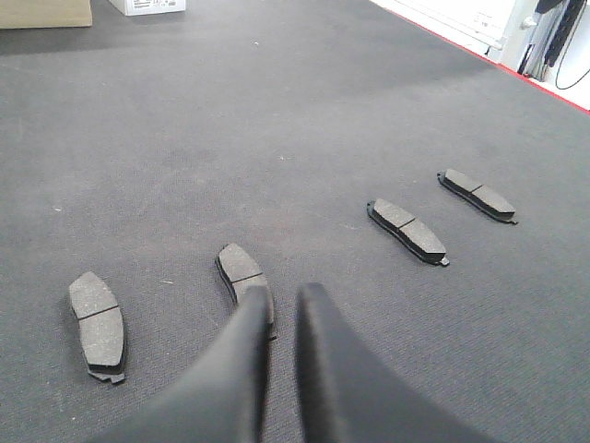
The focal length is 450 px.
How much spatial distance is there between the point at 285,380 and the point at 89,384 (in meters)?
0.148

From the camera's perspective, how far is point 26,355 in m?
0.355

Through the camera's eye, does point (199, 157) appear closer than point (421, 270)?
No

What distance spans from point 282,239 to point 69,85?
1.476 feet

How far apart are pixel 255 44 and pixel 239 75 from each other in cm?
15.8

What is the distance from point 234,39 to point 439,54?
44.2 centimetres

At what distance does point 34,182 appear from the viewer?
516mm

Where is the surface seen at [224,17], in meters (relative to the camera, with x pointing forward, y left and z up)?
(1.028, 0.130, 0.418)

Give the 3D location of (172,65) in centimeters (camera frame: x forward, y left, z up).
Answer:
(79.6, 19.1, 23.8)

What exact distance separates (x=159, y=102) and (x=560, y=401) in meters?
0.608

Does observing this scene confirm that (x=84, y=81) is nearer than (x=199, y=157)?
No

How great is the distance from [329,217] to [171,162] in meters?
0.211

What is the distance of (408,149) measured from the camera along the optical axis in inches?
25.94

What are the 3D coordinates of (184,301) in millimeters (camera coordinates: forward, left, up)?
(410, 88, -89)

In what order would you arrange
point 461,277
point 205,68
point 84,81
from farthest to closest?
point 205,68 → point 84,81 → point 461,277

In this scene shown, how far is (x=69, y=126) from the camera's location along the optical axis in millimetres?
613

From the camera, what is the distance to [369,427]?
64 millimetres

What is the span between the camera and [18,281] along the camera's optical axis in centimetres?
40.8

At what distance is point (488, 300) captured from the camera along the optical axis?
0.451m

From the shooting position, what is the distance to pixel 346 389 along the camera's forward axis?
0.075m

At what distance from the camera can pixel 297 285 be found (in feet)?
1.436

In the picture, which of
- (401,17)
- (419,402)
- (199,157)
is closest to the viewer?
(419,402)
